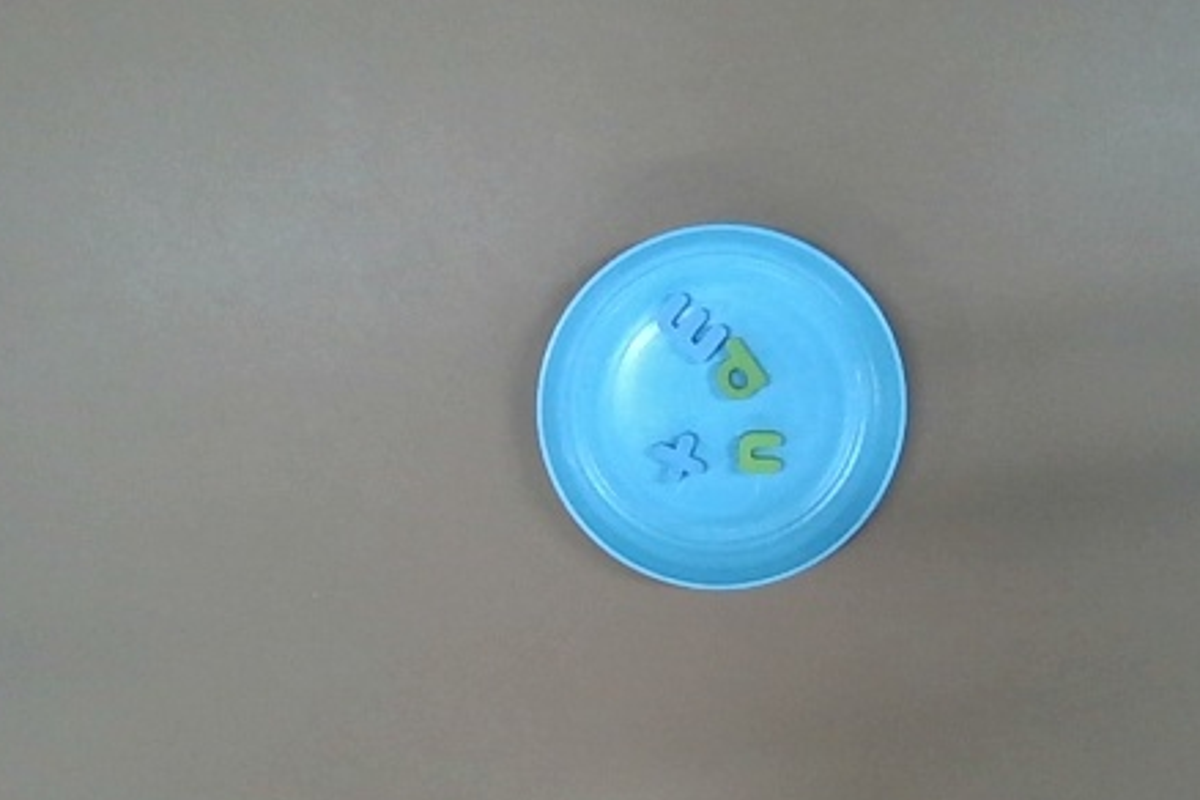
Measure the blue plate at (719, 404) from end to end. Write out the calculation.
Actual size ≈ 20.0 cm
Edges: (538, 406), (908, 406)
Size in pixels = 908 - 538 = 370 px
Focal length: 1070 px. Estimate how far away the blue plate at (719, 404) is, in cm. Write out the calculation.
Distance = focal length × actual size / size in pixels = 1070 × 20.0 / 370 = 57.8 cm
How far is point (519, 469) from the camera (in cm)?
61.4
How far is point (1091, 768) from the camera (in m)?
0.634
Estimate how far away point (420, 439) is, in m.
0.613
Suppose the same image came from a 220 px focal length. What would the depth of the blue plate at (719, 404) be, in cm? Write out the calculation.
Distance = focal length × actual size / size in pixels = 220 × 20.0 / 370 = 11.9 cm
